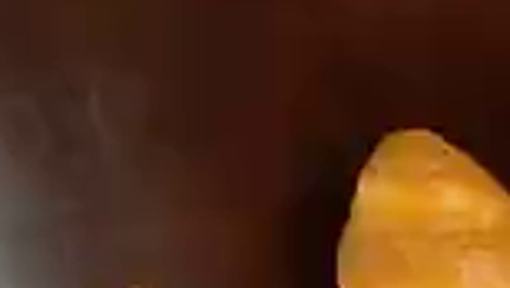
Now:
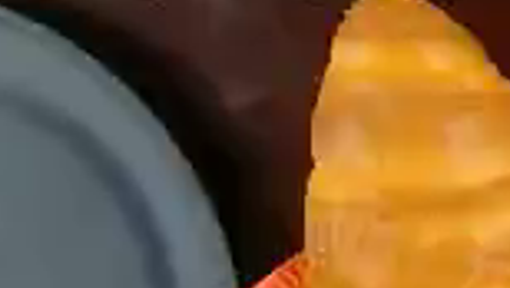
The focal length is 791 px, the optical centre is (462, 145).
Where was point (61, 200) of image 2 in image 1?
out of view
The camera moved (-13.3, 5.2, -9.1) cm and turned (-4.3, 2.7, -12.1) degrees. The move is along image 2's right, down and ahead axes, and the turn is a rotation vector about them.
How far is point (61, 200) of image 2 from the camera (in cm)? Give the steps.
In image 1: out of view, so can't triangulate
Depth ≈ 31.5 cm
